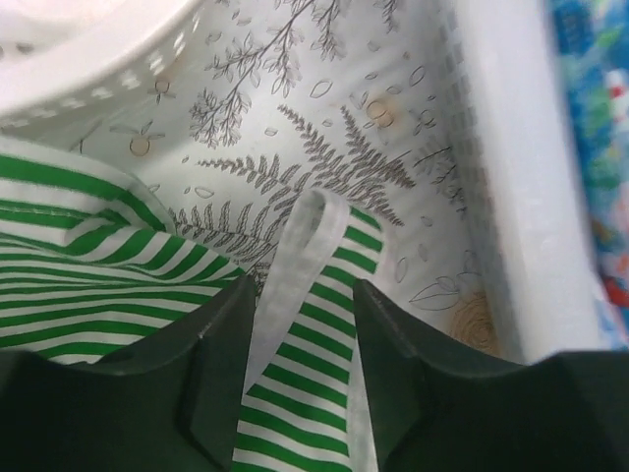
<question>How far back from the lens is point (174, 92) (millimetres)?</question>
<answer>About 165 mm.</answer>
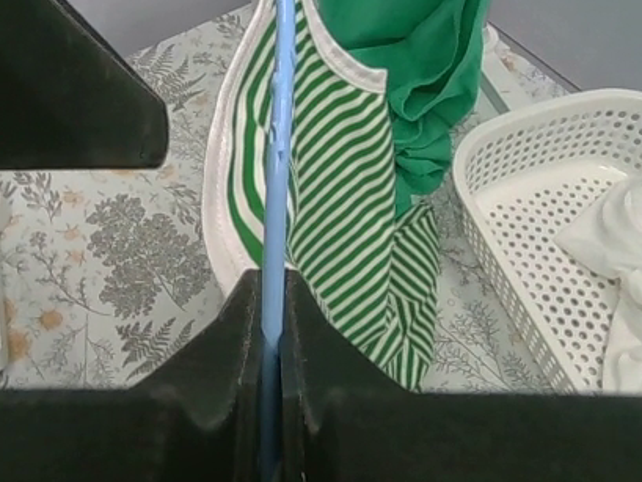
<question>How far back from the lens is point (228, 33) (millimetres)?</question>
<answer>About 769 mm.</answer>
